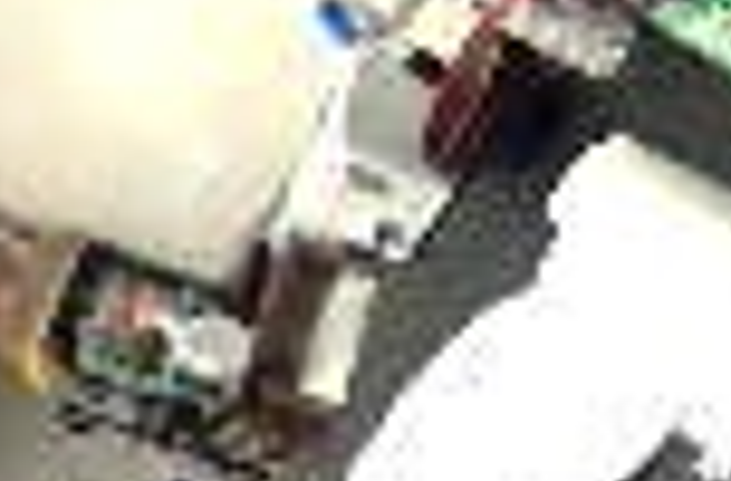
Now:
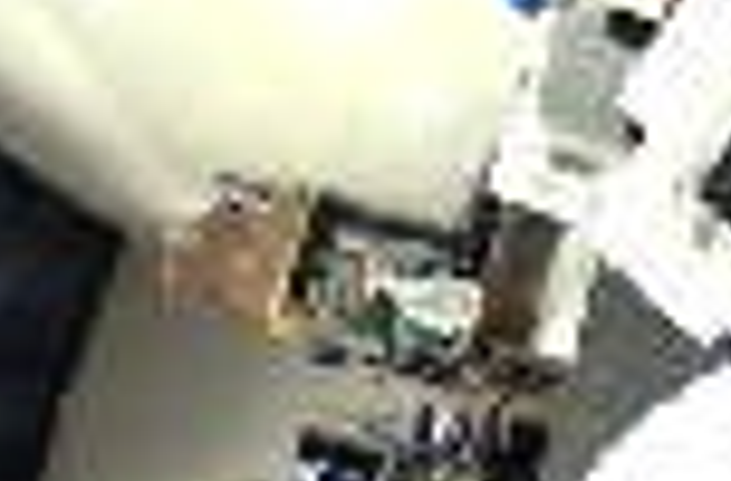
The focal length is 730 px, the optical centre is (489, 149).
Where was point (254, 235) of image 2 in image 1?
[16, 270]
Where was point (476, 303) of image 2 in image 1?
[246, 345]
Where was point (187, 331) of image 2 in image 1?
out of view
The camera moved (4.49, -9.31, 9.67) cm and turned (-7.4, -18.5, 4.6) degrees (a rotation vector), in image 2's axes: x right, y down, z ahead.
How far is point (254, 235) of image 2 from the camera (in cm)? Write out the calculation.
Same point in image 1: (16, 270)
Lens distortion: too large to triangulate
Depth ≈ 256.0 cm
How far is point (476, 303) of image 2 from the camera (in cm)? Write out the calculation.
Same point in image 1: (246, 345)
Lens distortion: too large to triangulate
Depth ≈ 164.0 cm
